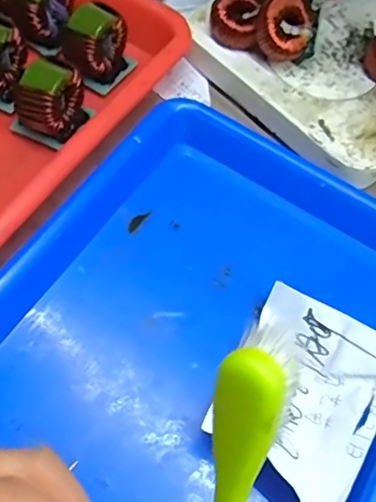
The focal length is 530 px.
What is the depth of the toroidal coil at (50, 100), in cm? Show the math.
Edge pixels: (54, 58), (54, 140)
Physical size ≈ 5.6 cm
Size in the image = 140 - 58 = 82 px
Depth = focal length * physical size / size in the image = 530 * 5.6 / 82 = 36.2 cm
